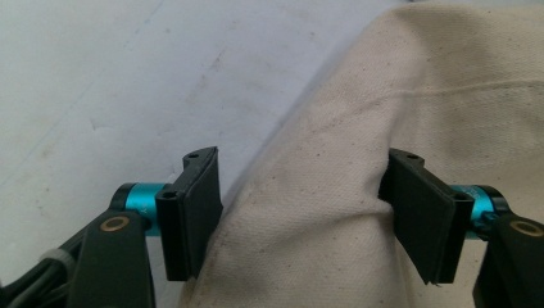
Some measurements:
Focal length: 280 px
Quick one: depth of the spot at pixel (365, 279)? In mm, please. Roughly 81mm from the viewpoint.
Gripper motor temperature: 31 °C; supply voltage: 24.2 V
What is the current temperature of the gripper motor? 31 °C
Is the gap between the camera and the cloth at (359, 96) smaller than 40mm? No.
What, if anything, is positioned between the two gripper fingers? A fold of beige fabric.
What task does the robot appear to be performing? It appears to be grasping or handling a piece of fabric.
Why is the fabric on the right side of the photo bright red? It is beige, not red.
